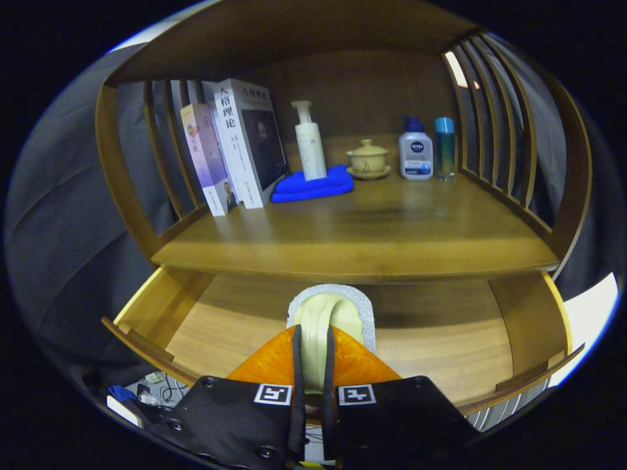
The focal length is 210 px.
the point at [396, 246] range from camera	19.6 centimeters.
the point at [189, 316] depth	29.4 centimeters.
measured depth of the point at [373, 215]	26.1 centimeters.
3D dist the point at [373, 215] to the point at [187, 221]	31.1 centimeters.
